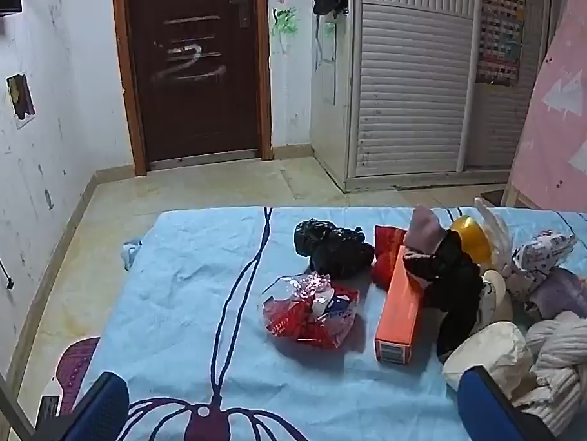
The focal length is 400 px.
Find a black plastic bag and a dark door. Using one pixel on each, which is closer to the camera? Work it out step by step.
Black plastic bag: pixel (331, 246), depth ~ 30.9 cm
Dark door: pixel (195, 17), depth ~ 197.9 cm
Compare the depths: 30.9 < 197.9
Closer: black plastic bag
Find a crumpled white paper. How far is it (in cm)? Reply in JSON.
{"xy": [488, 352], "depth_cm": 20.7}
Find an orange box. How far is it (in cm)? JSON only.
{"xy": [399, 311], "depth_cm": 25.8}
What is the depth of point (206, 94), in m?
2.265
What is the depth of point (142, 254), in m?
0.358
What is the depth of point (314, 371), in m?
0.250
